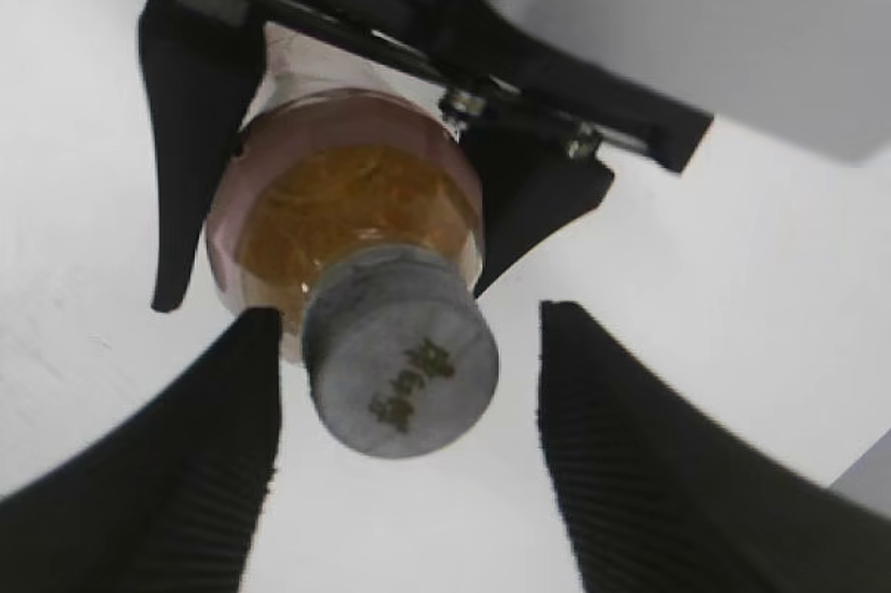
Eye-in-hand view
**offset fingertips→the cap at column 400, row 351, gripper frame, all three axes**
Left 0.1in, up 0.5in, back 0.5in

